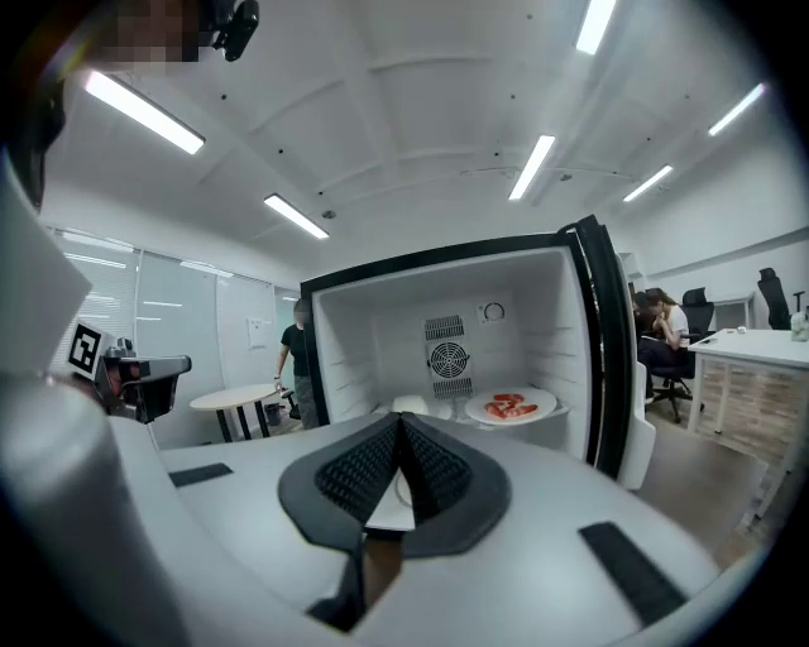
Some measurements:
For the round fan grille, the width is 3 in.
